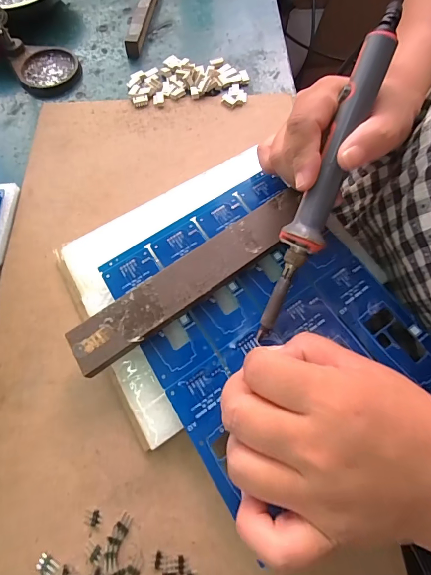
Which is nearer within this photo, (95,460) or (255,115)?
(95,460)

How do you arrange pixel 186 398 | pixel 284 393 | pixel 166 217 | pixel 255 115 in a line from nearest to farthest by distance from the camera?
1. pixel 284 393
2. pixel 186 398
3. pixel 166 217
4. pixel 255 115

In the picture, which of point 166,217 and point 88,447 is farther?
point 166,217

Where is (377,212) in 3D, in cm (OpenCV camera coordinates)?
(11.9, -6.0, 26.6)

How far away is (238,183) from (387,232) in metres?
0.12

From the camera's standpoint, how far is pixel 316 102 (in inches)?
7.96

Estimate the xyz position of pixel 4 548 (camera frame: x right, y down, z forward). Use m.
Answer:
(-0.123, 0.142, 0.235)

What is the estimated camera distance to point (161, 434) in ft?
0.80

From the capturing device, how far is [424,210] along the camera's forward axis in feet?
0.71

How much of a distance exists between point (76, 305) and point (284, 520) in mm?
182

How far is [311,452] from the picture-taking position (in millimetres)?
183

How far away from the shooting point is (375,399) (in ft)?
0.63

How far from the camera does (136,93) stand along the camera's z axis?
1.096ft

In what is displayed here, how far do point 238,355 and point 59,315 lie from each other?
5.35 inches

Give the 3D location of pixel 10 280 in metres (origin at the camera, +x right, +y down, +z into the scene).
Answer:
(-0.164, -0.009, 0.277)

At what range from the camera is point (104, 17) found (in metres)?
0.37

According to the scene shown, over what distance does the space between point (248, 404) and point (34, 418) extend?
0.491 feet

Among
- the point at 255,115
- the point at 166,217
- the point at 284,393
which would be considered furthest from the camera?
the point at 255,115

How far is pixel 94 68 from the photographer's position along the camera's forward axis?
1.139 ft

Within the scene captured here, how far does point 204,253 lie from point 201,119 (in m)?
0.17

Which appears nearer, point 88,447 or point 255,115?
point 88,447

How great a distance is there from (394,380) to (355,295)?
69mm

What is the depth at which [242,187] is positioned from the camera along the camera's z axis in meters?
0.28
